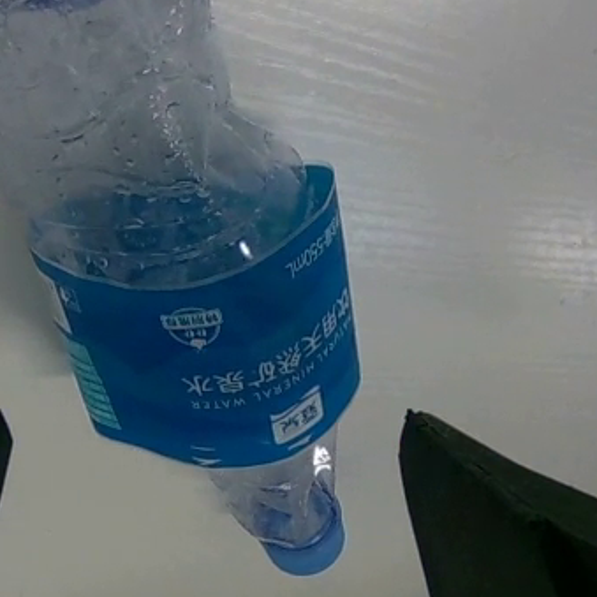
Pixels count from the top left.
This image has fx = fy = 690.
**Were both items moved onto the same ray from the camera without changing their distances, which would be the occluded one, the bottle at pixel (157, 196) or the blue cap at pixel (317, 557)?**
The blue cap.

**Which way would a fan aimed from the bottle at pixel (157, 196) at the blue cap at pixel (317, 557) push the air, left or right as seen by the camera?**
Right.

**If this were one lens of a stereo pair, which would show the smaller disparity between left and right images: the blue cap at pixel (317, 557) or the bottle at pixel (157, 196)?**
The blue cap.

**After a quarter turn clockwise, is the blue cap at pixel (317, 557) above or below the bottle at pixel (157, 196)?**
Below.

